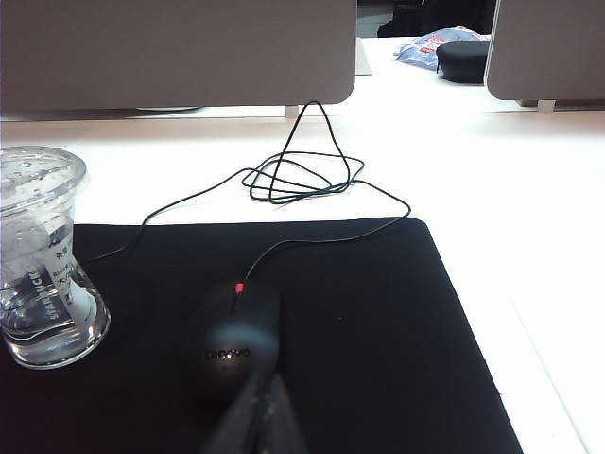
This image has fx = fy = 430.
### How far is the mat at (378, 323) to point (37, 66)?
26.8 inches

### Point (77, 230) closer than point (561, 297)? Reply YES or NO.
NO

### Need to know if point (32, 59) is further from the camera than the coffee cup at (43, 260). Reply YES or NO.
YES

